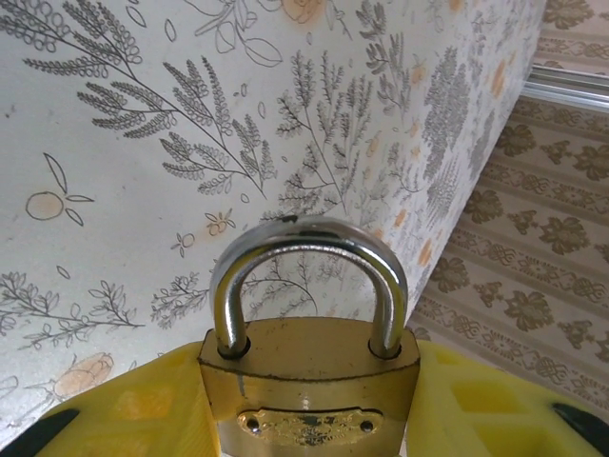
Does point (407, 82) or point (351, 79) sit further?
point (407, 82)

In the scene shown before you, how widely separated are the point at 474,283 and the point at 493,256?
5.8 centimetres

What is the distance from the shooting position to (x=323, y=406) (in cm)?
7.7

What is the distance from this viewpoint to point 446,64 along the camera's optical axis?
0.294 metres

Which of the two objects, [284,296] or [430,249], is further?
[430,249]

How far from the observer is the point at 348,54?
0.179m

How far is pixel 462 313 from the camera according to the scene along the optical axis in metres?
0.643

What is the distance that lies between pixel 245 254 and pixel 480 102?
1.480 feet

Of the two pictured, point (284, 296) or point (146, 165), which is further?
point (284, 296)

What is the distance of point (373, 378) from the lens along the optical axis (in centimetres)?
7.6

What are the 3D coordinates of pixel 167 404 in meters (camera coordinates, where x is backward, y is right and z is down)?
(-0.067, -0.025, 0.032)

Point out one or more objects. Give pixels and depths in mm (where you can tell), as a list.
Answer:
- brass padlock (309,381): 74 mm
- silver shackle (306,248)

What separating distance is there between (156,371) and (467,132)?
0.450 meters

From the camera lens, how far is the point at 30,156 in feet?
0.288

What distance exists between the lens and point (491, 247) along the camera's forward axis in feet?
2.152

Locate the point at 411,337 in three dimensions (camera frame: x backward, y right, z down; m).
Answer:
(-0.087, 0.024, 0.025)

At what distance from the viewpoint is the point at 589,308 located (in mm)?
577
